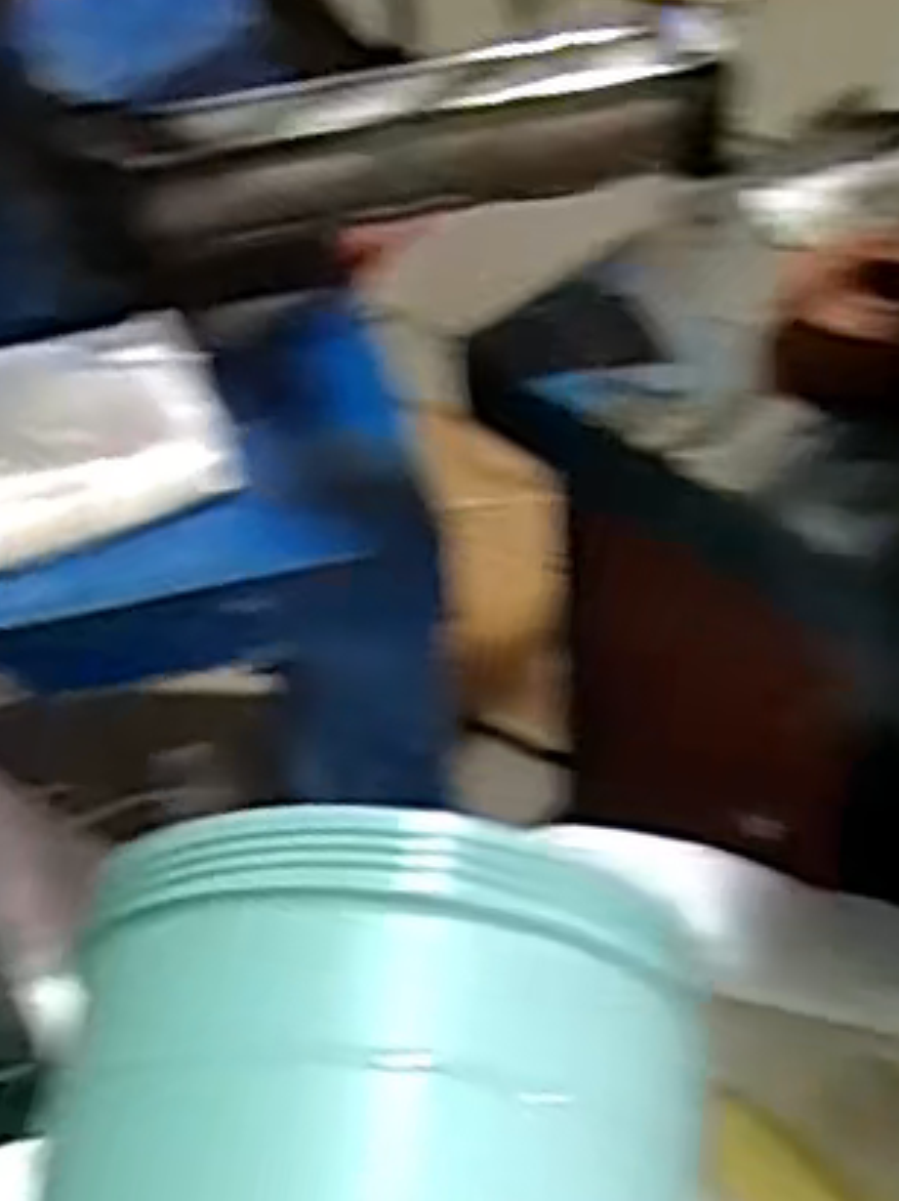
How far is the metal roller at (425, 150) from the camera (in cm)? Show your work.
Opposite edges: (141, 187), (717, 84)
Actual size: about 26.1 cm
Apparent size = sqrt((717 - 141)^2 + (187 - 84)^2) = 585 px
Focal length: about 1670 px
Depth = focal length * actual size / apparent size = 1670 * 26.1 / 585 = 74.5 cm
